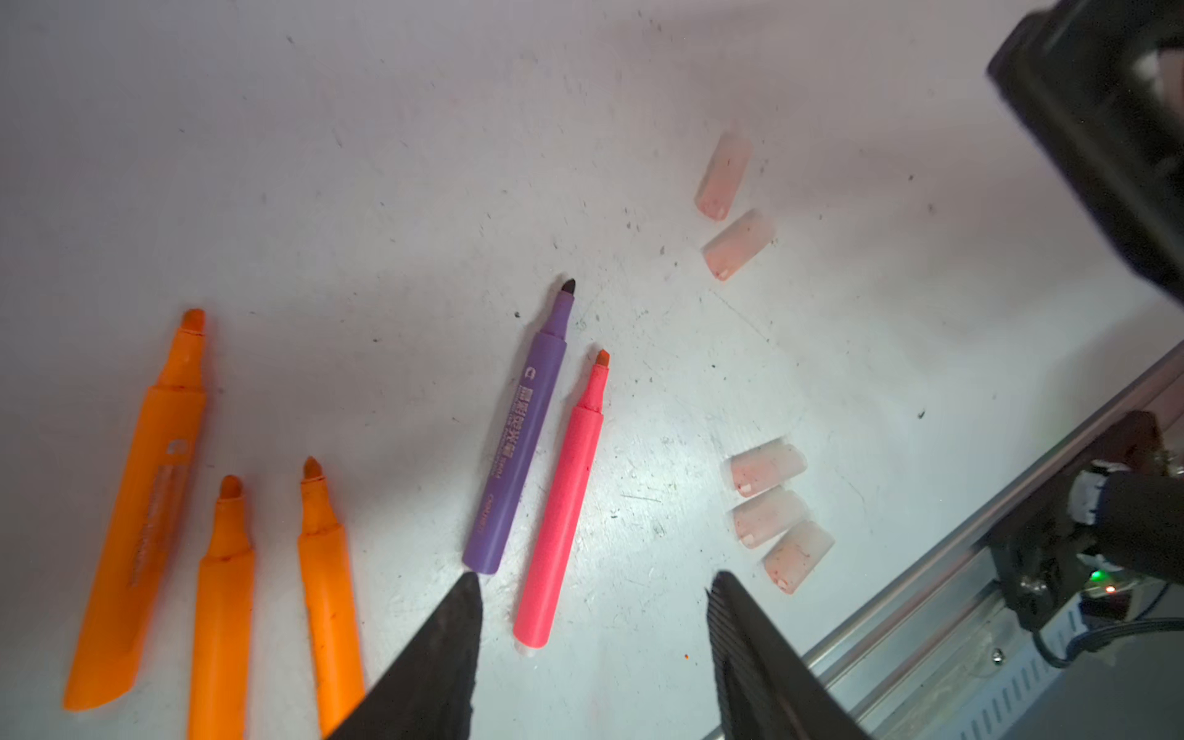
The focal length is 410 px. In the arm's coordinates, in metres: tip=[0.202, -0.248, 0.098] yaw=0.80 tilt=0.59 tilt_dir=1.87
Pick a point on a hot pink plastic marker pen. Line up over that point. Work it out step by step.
Hot pink plastic marker pen: pixel (549, 563)
Where the gripper would land: (527, 496)
Error right in the image ≈ 0.008 m
Error up in the image ≈ -0.024 m
Image right, in the arm's axes = (cos(yaw), sin(yaw)) = (cos(0.80), sin(0.80)) = (0.697, 0.717)
Image up, in the arm's axes = (-sin(yaw), cos(yaw)) = (-0.717, 0.697)
Move = error right × image right + error up × image up = 0.008 × (0.697, 0.717) + (-0.024) × (-0.717, 0.697) = (0.023, -0.011) m
Goal = tip + move = (0.202, -0.248) + (0.023, -0.011) = (0.225, -0.259) m
Distance to move = √(0.023² + (-0.011)²) = 0.025 m
Lined up to begin with (within 0.02 m)? 0.025 ≥ 0.02, so no
